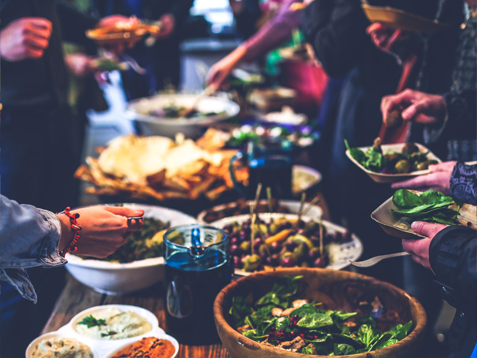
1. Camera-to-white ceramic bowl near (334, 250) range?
129.4 centimeters
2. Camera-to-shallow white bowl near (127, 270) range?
118.8 centimeters
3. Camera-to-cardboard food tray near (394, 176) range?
120.6 centimeters
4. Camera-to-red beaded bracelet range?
100.1 centimeters
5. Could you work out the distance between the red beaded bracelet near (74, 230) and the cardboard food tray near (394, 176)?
57.1 centimeters
